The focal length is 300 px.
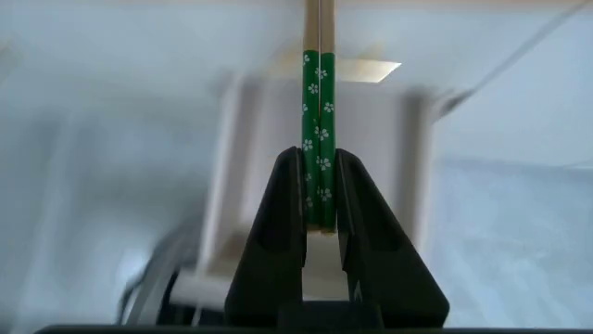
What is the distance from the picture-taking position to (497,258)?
0.899 meters

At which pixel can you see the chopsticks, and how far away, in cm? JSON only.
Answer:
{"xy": [316, 110], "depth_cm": 13.1}

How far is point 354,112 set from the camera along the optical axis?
622 mm

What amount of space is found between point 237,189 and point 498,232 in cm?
79.3

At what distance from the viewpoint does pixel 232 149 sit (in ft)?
1.756

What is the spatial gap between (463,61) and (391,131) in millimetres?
261

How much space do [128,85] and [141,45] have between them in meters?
0.234

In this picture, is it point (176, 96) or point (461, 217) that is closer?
point (176, 96)

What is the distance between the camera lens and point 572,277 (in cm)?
86.9

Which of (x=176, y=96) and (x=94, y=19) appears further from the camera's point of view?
(x=176, y=96)

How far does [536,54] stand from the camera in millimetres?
326

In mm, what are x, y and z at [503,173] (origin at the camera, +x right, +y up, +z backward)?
(629, -22, -913)

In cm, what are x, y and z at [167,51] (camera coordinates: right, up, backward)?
(-17.5, 15.6, -41.3)

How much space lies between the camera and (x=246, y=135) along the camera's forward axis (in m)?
0.598

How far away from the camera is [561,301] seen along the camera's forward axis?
86.8cm

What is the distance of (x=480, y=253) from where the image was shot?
35.70 inches

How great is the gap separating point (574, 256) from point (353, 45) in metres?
0.990

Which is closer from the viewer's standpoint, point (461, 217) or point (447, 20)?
point (447, 20)
